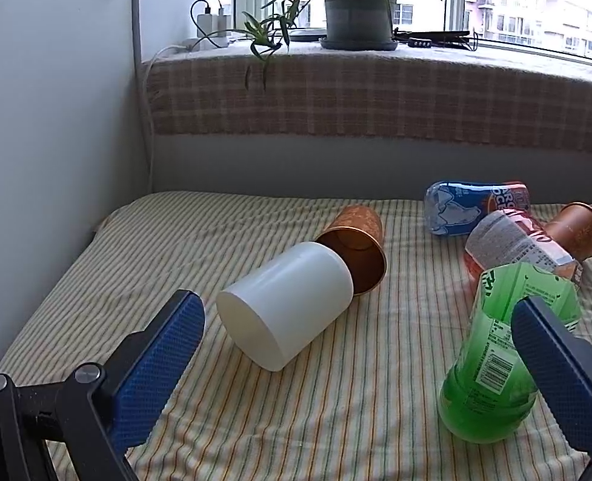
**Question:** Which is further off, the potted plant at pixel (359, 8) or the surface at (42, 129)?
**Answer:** The potted plant at pixel (359, 8)

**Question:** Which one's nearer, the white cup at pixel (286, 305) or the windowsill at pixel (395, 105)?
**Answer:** The white cup

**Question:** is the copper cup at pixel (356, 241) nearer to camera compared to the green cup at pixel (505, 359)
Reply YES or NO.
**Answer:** NO

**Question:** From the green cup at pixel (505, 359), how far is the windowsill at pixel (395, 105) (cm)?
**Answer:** 45.6 centimetres

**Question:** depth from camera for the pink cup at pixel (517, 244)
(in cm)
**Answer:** 27.5 centimetres

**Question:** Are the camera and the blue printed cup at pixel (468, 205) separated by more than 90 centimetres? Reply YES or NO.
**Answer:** NO

